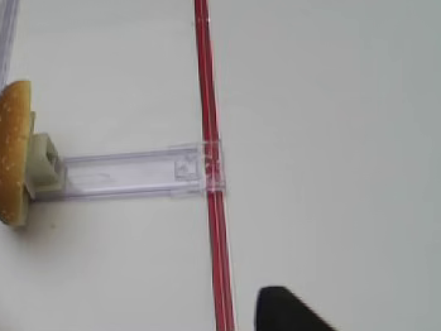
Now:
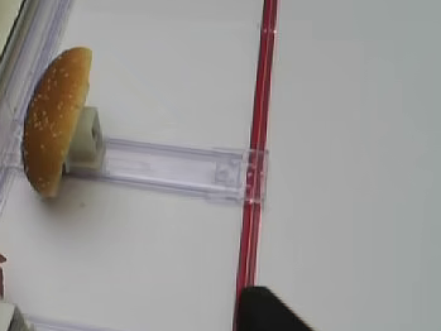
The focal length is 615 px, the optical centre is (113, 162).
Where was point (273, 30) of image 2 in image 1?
[207, 19]
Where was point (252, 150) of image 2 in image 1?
[205, 142]
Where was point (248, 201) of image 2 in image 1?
[210, 190]
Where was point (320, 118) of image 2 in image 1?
[263, 97]
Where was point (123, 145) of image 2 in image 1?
[82, 162]
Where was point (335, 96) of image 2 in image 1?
[274, 74]
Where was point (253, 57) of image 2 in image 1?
[191, 53]
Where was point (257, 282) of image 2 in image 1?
[230, 265]
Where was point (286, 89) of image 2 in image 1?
[227, 76]
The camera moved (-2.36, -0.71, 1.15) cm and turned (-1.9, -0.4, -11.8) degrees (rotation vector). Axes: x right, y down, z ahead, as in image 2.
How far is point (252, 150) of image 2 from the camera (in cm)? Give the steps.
Same point in image 1: (205, 142)
Lens distortion: small
Without the rotation = (205, 142) rotated by (1.9, 0.4, 11.8) degrees = (214, 141)
Disparity in x = 214 - 252 = -38 px
Pixels from centre = 214 - 113 = 101 px
Depth = (focal length * move right - pixels from centre * move ahead) / disparity = (615 * (-2.36) - 101 * 1.15) / (-38) = (-1451.4 - 116.15) / (-38) = -1567.55 / (-38) = 41.3 cm
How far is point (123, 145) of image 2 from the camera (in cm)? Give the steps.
Same point in image 1: (82, 162)
Lens distortion: small
Without the rotation = (82, 162) rotated by (1.9, 0.4, 11.8) degrees = (89, 136)
Disparity in x = 89 - 123 = -34 px
Pixels from centre = 89 - 113 = -24 px
Depth = (focal length * move right - pixels from centre * move ahead) / disparity = (615 * (-2.36) - (-24) * 1.15) / (-34) = (-1451.4 - (-27.6)) / (-34) = -1423.8 / (-34) = 41.9 cm
